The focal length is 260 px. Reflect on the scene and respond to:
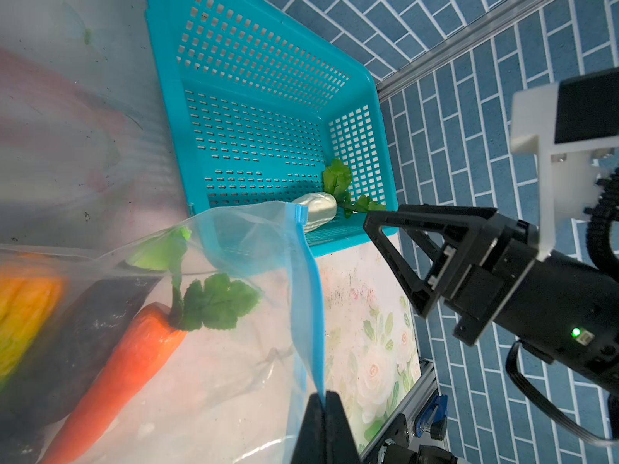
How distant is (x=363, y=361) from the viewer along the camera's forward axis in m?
0.49

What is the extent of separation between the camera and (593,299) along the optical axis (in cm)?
12.1

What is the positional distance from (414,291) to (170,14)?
29.0 cm

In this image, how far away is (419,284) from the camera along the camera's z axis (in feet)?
0.52

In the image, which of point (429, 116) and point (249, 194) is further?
point (429, 116)

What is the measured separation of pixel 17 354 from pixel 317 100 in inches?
17.71

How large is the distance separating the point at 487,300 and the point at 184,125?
0.24 metres

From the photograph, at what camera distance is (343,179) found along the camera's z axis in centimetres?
45.9

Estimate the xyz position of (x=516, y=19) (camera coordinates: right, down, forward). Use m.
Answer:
(0.422, -0.401, 0.541)

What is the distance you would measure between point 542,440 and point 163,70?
93.1 cm

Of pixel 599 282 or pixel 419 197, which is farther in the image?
pixel 419 197

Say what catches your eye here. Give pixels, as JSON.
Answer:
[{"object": "zip-top bag", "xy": [222, 362]}]

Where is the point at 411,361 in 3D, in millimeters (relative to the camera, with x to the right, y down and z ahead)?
(266, 314, 635)

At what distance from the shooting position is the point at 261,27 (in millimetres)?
304

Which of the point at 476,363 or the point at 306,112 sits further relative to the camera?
the point at 476,363

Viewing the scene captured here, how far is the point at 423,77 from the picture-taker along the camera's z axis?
2.219 ft

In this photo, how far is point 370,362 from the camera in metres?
0.51

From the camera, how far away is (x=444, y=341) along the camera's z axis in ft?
2.26
